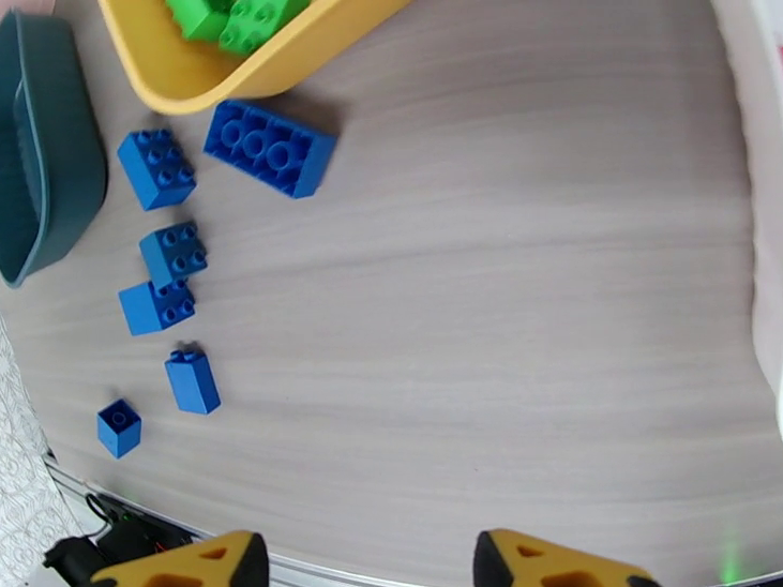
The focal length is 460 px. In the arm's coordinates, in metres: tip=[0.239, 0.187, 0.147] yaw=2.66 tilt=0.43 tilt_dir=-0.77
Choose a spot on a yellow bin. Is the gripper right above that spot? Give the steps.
Yellow bin: at (262, 68)
Spot straight below the gripper: (501, 341)
Error right in the picture ≈ -0.079 m
Error up in the picture ≈ 0.119 m
Picture right, in the arm's axes = (cos(yaw), sin(yaw)) = (cos(2.66), sin(2.66)) = (-0.886, 0.463)
Picture up, in the arm's axes = (-sin(yaw), cos(yaw)) = (-0.463, -0.886)
Move = error right · picture right + error up · picture up = -0.079 · (-0.886, 0.463) + 0.119 · (-0.463, -0.886) = (0.015, -0.142) m
New position = tip + move = (0.239, 0.187) + (0.015, -0.142) = (0.254, 0.045) m
Distance to move = √(0.015² + (-0.142)²) = 0.143 m
Lined up (within 0.02 m)? 0.143 ≥ 0.02, so no
